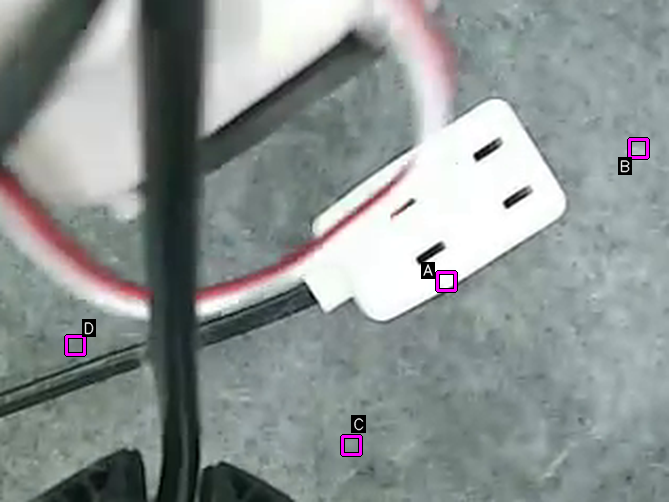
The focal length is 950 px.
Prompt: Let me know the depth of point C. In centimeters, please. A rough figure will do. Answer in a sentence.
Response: It's roughly 22 centimetres from the lens.

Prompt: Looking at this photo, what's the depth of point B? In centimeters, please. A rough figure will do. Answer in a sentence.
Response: I'd say 24 centimetres.

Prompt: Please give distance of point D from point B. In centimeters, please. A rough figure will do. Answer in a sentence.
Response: I get 14 centimetres.

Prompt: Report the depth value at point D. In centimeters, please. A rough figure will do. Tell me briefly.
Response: Estimated at 21 centimetres.

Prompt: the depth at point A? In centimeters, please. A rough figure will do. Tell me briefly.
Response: 21 centimetres or so.

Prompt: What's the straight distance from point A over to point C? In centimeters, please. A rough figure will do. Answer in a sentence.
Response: The distance is about 5 centimetres.

